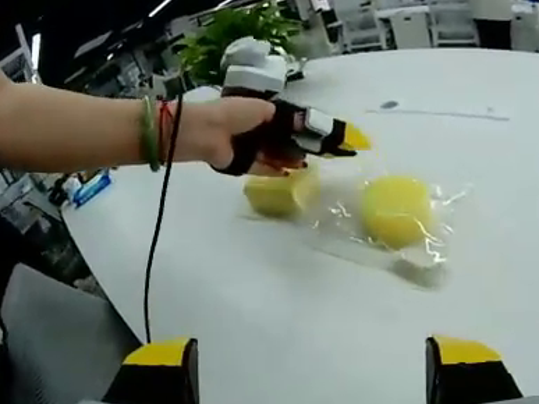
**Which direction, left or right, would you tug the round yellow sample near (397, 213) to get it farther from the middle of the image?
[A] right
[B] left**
[A]

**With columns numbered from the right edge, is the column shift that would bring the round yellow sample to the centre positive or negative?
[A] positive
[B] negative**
[A]

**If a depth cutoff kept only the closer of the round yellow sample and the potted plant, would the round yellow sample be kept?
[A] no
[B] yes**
[B]

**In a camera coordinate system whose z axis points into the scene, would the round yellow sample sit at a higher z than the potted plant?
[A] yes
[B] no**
[B]

